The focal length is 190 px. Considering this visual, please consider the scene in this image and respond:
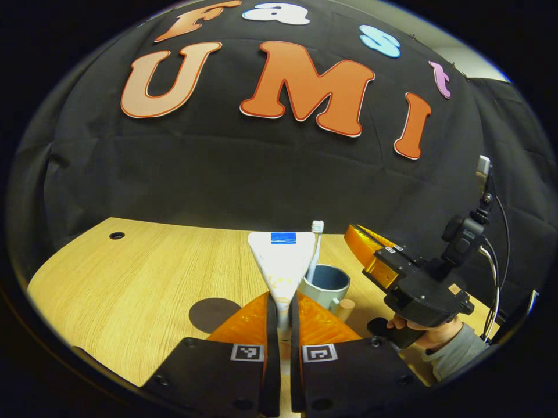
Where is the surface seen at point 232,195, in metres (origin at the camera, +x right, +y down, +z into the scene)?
(-0.150, -0.049, 0.588)

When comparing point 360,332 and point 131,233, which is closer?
point 360,332

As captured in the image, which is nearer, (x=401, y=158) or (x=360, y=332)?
(x=360, y=332)

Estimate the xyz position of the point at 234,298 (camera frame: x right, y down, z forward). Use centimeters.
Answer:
(-9.3, 21.0, 33.6)

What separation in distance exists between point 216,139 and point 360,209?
567mm

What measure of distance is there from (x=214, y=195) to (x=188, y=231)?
16.5cm

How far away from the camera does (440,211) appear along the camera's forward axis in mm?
735

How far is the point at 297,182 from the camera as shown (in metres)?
0.595

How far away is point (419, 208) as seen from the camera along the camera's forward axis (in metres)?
0.695

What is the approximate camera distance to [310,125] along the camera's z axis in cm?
51.5

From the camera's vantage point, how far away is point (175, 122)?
448 millimetres

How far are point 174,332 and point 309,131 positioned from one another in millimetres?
655

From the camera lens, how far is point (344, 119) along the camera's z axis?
51.1 centimetres

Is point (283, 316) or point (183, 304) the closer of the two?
point (283, 316)

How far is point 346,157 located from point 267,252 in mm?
547

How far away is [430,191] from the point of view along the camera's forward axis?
0.665 meters

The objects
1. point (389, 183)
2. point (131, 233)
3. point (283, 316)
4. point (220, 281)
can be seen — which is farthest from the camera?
point (389, 183)

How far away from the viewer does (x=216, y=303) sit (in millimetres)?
310

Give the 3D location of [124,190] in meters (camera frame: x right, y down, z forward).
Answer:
(-0.571, -0.082, 0.507)

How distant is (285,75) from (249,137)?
255mm

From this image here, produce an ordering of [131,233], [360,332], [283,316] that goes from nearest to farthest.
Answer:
[283,316]
[360,332]
[131,233]

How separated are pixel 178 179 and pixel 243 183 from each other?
0.707 feet

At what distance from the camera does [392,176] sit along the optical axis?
610 mm
